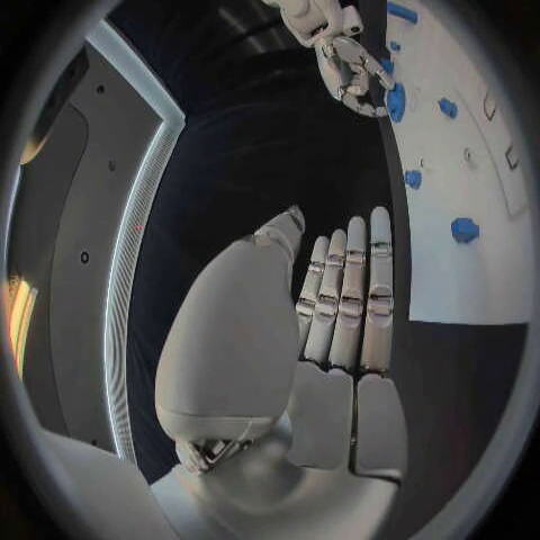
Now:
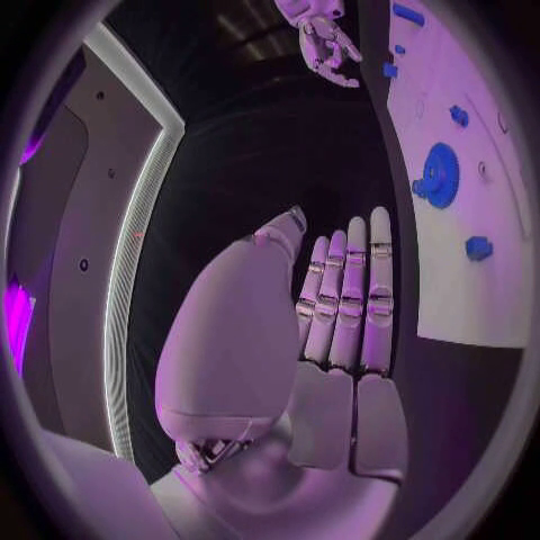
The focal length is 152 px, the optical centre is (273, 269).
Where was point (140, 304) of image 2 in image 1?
[140, 296]
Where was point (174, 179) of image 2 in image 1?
[175, 172]
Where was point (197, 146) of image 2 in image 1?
[197, 139]
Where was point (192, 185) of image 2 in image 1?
[193, 177]
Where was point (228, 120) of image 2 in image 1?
[229, 114]
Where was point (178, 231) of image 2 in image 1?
[178, 223]
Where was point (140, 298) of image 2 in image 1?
[140, 290]
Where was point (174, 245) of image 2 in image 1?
[175, 237]
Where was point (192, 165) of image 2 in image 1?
[193, 158]
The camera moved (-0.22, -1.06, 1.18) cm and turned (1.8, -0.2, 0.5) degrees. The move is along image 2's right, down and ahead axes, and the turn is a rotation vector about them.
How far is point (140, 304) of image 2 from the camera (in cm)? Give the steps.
Match in image 1: (140, 296)
Lens distortion: too large to triangulate
Estimated depth: about 90.6 cm
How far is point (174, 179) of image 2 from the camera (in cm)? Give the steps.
Match in image 1: (175, 172)
Lens distortion: too large to triangulate
Estimated depth: about 106.6 cm
